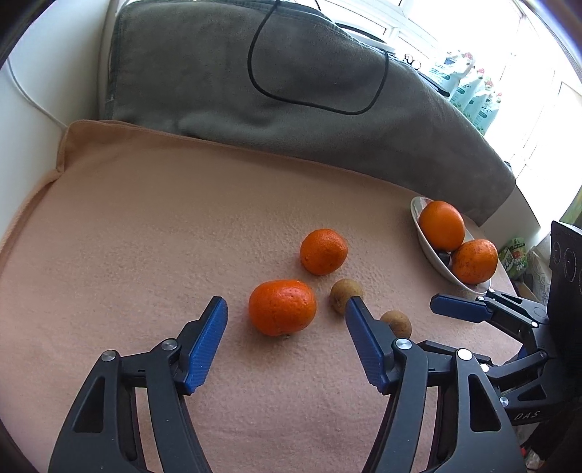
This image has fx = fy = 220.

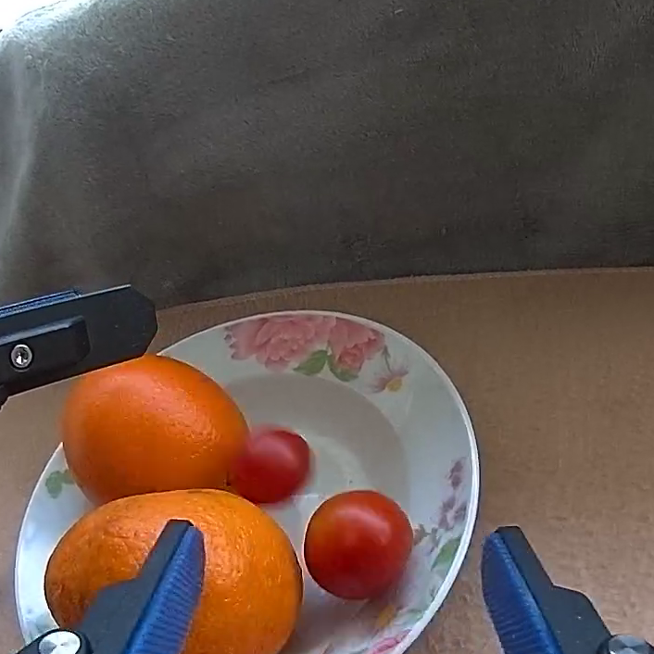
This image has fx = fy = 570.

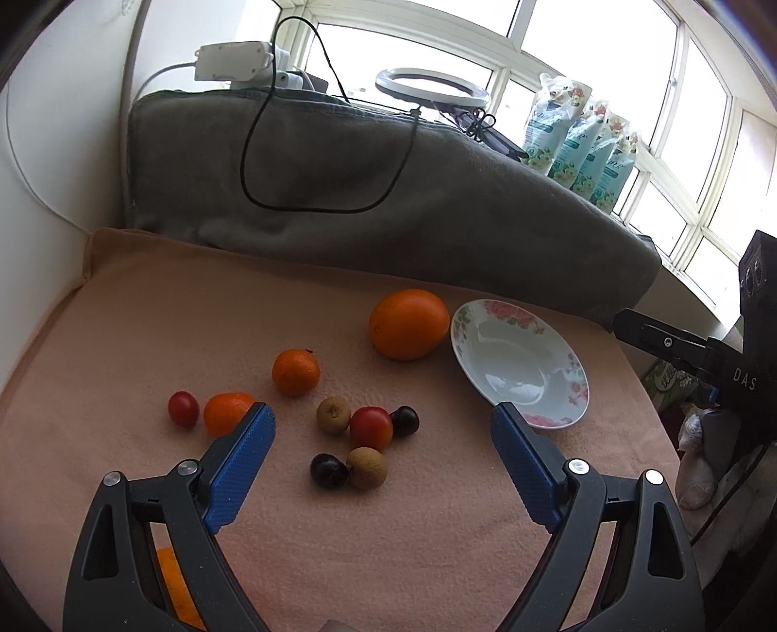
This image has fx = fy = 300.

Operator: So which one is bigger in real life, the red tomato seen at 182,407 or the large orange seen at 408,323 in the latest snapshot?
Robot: The large orange.
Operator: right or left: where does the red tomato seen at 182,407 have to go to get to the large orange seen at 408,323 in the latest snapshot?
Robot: Right.
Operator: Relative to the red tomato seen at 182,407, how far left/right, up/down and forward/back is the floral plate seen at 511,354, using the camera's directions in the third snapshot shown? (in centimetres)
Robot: 28.5 cm to the right, 2.2 cm up and 15.4 cm forward.
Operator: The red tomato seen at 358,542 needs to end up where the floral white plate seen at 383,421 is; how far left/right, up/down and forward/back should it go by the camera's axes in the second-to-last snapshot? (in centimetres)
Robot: 1.1 cm to the right, 2.9 cm up and 6.2 cm forward.
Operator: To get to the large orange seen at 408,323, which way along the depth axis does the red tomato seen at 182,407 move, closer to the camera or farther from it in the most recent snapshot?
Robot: Farther.
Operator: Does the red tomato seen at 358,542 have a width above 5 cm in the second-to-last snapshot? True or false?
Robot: False.
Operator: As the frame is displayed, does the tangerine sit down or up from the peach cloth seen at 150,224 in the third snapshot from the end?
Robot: Down.
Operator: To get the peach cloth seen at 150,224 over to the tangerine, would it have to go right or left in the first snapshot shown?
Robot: Right.
